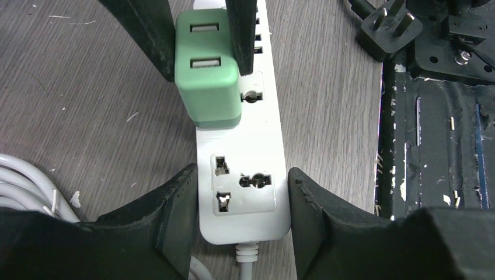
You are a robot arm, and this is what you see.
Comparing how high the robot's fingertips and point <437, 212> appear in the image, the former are higher.
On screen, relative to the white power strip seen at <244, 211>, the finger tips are higher.
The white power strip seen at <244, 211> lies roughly 1 inch from the fingertips.
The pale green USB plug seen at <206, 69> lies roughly 3 inches from the fingertips.
